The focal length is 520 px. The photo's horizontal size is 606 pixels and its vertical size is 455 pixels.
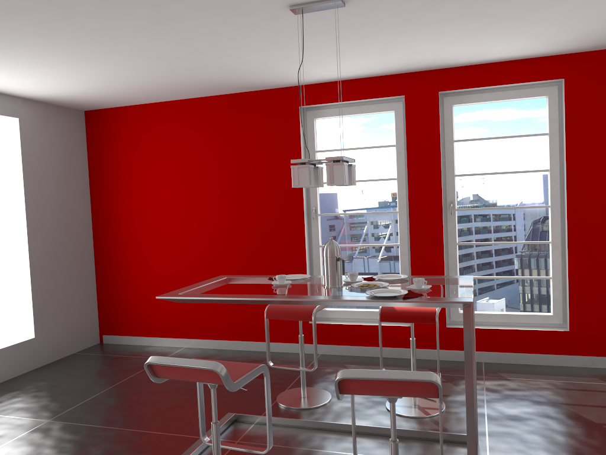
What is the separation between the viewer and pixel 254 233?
17.3 ft

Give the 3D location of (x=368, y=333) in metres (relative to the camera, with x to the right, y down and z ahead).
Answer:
(0.62, 1.01, 4.97)

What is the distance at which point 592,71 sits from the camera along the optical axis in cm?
425

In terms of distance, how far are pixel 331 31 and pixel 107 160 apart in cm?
333

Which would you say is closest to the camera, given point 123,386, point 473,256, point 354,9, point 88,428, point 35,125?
point 354,9

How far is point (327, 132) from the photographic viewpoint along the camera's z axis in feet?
16.7

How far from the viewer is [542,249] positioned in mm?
4567

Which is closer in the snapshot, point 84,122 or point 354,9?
point 354,9

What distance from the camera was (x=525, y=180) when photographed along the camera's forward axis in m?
4.57

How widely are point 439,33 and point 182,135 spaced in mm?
2886

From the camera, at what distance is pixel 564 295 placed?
454cm

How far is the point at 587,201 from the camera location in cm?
433

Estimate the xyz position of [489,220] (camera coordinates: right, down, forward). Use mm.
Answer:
(1667, -66, 4685)

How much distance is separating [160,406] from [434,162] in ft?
10.0

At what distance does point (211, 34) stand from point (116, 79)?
1448mm

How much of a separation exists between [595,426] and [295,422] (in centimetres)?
190

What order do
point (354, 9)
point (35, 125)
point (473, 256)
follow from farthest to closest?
1. point (35, 125)
2. point (473, 256)
3. point (354, 9)

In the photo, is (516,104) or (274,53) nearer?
(274,53)

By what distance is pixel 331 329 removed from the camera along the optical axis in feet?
16.7

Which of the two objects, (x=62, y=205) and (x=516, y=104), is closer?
(x=516, y=104)

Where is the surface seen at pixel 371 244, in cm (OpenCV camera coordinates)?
(66, 17, 502)

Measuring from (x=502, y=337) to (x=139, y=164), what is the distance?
13.1 feet

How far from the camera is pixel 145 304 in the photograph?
18.8 feet
